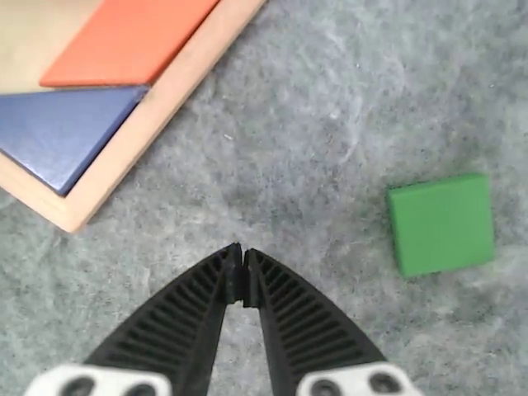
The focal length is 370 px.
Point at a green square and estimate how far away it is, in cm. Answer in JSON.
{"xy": [441, 223], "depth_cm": 14.4}
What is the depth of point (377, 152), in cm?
14.5
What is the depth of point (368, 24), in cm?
13.5
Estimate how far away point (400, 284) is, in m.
0.16
